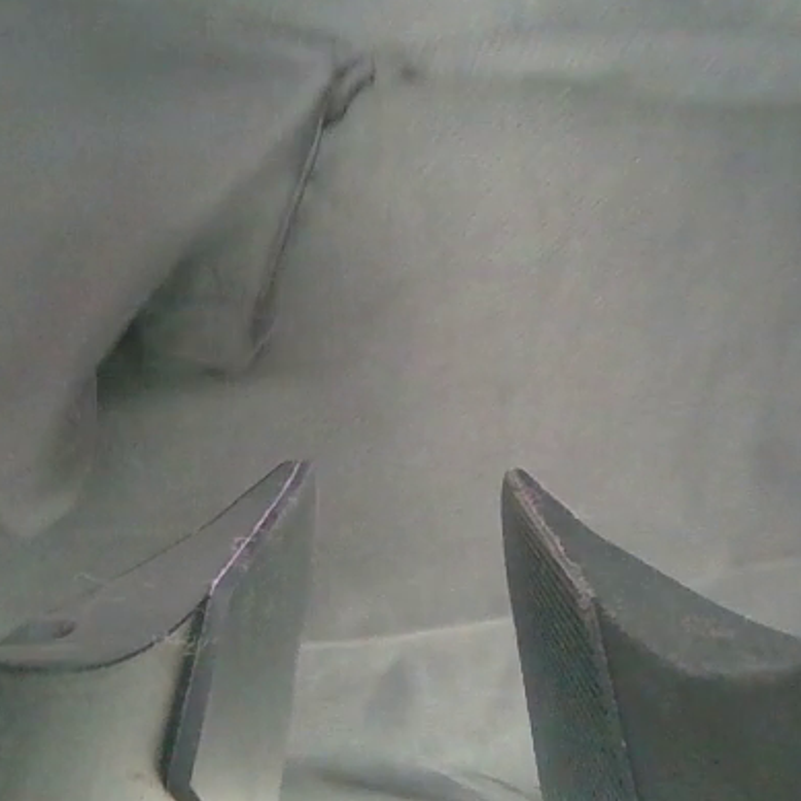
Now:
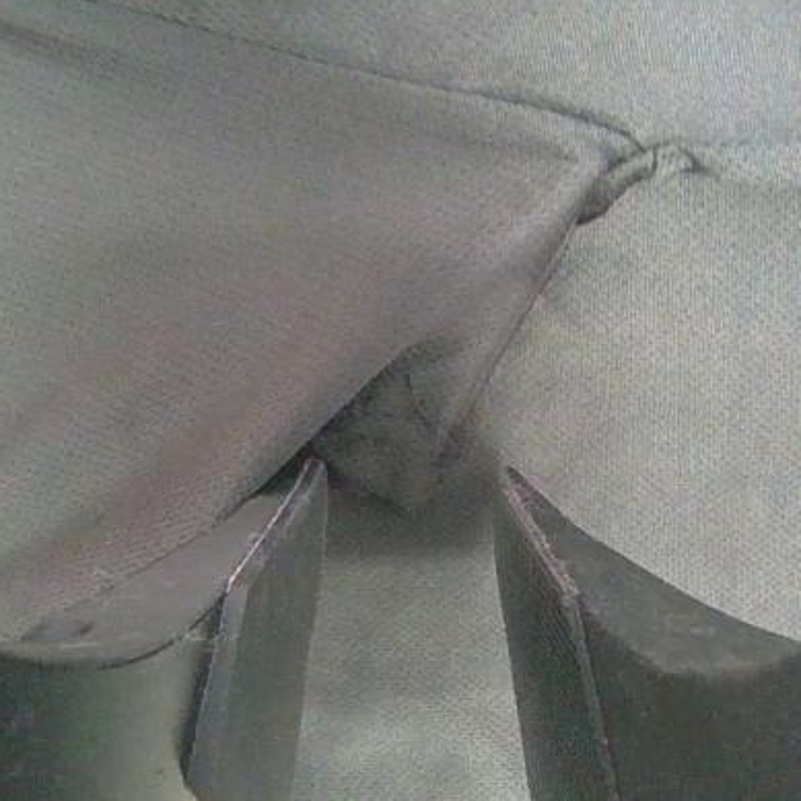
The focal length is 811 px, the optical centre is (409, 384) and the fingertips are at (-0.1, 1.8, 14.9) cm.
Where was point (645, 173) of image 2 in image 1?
[368, 78]
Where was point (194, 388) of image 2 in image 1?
[28, 292]
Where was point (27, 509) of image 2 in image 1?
out of view
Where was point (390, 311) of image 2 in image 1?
[180, 211]
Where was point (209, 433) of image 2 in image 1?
[48, 326]
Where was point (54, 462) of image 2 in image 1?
out of view
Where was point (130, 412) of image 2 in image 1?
out of view
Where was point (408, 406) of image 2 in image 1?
[215, 291]
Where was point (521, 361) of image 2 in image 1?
[305, 243]
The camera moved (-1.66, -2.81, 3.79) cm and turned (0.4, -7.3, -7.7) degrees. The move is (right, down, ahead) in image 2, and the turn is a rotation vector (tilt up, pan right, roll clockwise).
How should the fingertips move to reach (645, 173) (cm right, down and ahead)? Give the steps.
Same point in image 1: (368, 78)
Lens distortion: small
With the camera's turn undone = (368, 78) rotated by (-0.4, 7.3, 7.7) degrees = (512, 87)
Disparity in x = 512 − 645 = -133 px
Pixels from centre = 512 − 409 = 103 px
Depth = (focal length × move right − pixels from centre × move ahead) / disparity = (811 × (-1.66) − 103 × 3.79) / (-133) = (-1346.26 − 390.37) / (-133) = -1736.63 / (-133) = 13.1 cm
Right of the camera = (x − centre x) × depth / focal length = (645 − 409) × 13.1 / 811 = 3.8 cm
Down from the camera = (y − centre y) × depth / focal length = (173 − 384) × 13.1 / 811 = -3.4 cm
Offset = (right, down, depth) − fingertips = (3.8, -3.4, 13.1) − (-0.1, 1.8, 14.9) = (3.9, -5.2, -1.8) cm
Would closing now pinch that exact spot? no
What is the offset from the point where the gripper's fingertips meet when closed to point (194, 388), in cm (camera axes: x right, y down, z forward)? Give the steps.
Same point in image 1: (28, 292)
Lens distortion: small
With the camera's turn undone = (28, 292) rotated by (-0.4, 7.3, 7.7) degrees = (162, 261)
Disparity in y = 261 − 388 = -127 px
Pixels from centre = 261 − 384 = -123 px
Depth = (focal length × move down − pixels from centre × move ahead) / disparity = (811 × (-2.81) − (-123) × 3.79) / (-127) = (-2278.91 − (-466.17)) / (-127) = -1812.74 / (-127) = 14.3 cm
Right of the camera = (x − centre x) × depth / focal length = (194 − 409) × 14.3 / 811 = -3.8 cm
Down from the camera = (y − centre y) × depth / focal length = (388 − 384) × 14.3 / 811 = 0.1 cm
Offset = (right, down, depth) − fingertips = (-3.8, 0.1, 14.3) − (-0.1, 1.8, 14.9) = (-3.7, -1.7, -0.6) cm
Would closing now pinch that exact spot? maybe
